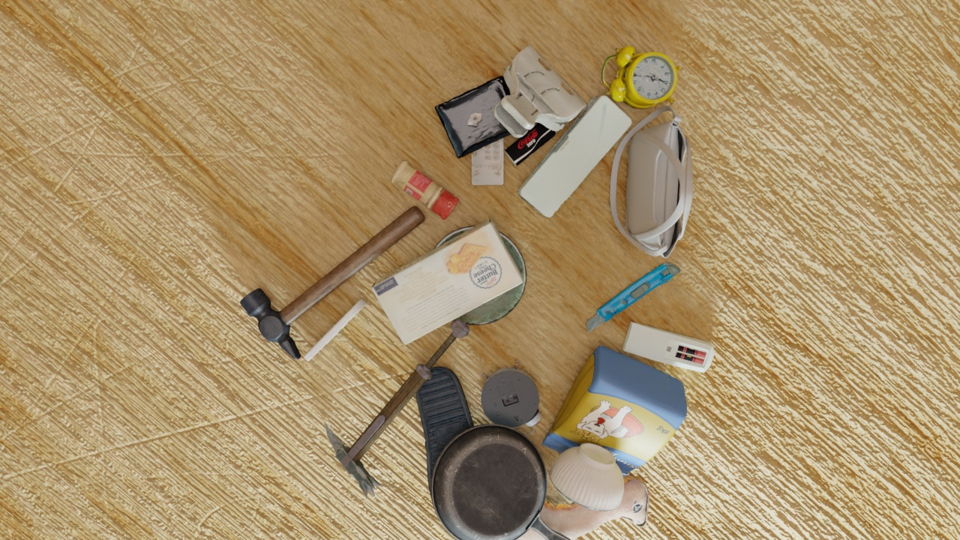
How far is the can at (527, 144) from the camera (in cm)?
106.4
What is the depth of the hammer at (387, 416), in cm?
110.2
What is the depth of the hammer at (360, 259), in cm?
109.7
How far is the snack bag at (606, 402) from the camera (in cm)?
110.7
